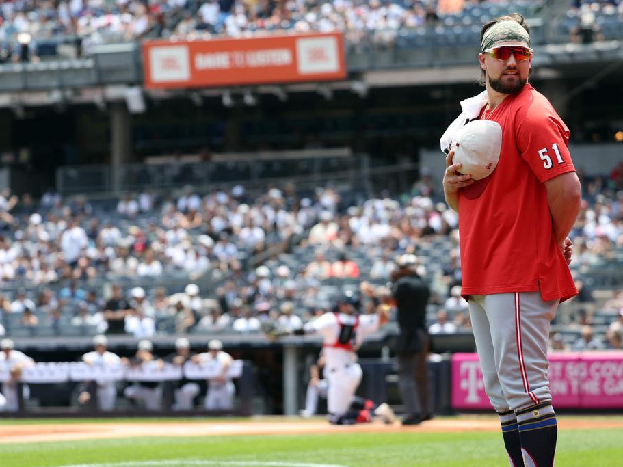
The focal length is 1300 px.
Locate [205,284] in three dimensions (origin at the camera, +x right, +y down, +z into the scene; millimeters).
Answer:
(-2045, 989, 24972)

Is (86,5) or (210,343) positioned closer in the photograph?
(210,343)

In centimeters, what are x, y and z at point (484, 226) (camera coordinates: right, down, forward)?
(68, -3, 508)

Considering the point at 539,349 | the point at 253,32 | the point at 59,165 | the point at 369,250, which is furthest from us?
the point at 59,165

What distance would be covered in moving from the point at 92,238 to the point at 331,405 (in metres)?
13.8

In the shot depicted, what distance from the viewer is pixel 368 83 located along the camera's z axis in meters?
31.0

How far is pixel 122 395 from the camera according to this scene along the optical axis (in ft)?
67.5

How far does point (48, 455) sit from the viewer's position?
10266 mm

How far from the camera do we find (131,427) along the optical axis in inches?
630

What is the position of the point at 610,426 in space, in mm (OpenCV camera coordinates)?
(3289, 2123, 14316)

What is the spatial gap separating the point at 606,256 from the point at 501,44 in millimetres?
18313

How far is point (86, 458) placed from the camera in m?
9.87

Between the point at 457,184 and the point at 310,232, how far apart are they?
22.3 metres

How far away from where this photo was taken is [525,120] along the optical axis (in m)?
5.01

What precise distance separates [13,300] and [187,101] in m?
10.3

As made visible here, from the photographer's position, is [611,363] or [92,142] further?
[92,142]

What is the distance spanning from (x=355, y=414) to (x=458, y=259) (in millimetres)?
7083

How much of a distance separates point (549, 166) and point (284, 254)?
71.7ft

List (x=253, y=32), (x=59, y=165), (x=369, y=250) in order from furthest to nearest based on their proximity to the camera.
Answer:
(x=59, y=165) → (x=253, y=32) → (x=369, y=250)

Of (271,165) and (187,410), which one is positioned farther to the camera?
(271,165)

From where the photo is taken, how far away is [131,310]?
76.1ft

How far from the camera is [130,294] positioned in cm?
2479

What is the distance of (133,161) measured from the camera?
1380 inches
